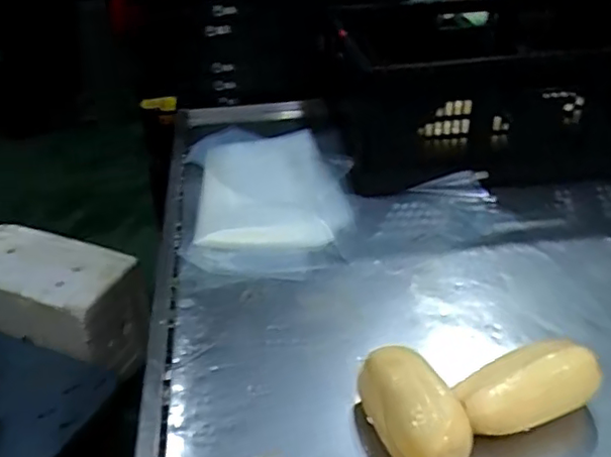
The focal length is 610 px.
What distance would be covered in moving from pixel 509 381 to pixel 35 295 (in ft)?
4.176

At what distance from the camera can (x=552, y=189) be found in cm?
104.4

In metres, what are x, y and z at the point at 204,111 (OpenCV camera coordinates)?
(-0.223, -0.259, 1.330)

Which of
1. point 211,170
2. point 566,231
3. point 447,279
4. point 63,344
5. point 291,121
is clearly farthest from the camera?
point 63,344

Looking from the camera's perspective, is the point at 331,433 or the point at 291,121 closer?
the point at 331,433

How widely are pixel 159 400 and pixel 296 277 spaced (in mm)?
272

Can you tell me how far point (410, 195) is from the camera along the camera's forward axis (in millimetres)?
1034

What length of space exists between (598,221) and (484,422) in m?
0.501

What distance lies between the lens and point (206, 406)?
2.207ft

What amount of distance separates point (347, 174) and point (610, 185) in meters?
0.436

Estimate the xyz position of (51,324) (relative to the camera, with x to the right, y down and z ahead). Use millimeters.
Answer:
(-664, 251, 1570)

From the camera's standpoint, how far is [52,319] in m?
1.547

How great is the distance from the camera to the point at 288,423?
65.8 cm

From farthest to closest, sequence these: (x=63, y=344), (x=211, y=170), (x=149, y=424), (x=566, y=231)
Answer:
(x=63, y=344), (x=211, y=170), (x=566, y=231), (x=149, y=424)

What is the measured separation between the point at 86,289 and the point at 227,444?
3.488 feet

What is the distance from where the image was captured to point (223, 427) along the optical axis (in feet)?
2.141

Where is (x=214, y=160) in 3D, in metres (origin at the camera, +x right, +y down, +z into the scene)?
(-0.165, -0.122, 1.096)

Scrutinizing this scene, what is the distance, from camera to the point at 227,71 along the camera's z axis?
4.396 ft

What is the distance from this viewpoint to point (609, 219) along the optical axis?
966 mm

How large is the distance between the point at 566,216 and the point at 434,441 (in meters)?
0.563

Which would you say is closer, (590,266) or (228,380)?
(228,380)

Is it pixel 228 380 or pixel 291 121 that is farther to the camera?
pixel 291 121

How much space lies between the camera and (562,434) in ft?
2.086
